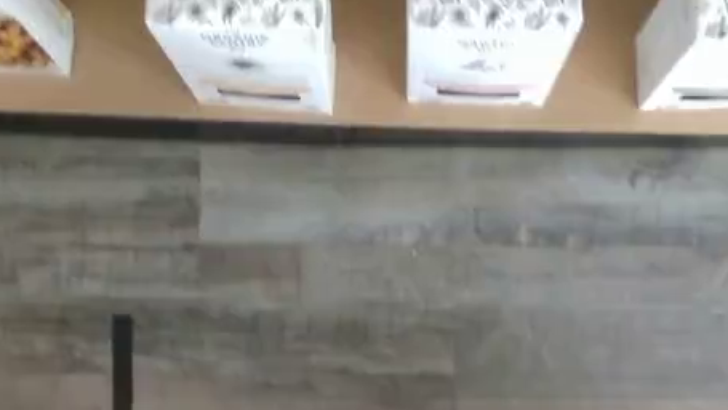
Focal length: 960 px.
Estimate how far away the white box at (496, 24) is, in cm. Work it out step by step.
True size ≈ 12.1 cm
Edges: (408, 24), (581, 24)
Size in the image = 581 - 408 = 173 px
Distance from the camera = focal length * true size / size in the image = 960 * 12.1 / 173 = 67.1 cm
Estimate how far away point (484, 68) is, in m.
0.753
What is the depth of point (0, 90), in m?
0.861
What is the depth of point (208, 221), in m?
0.927
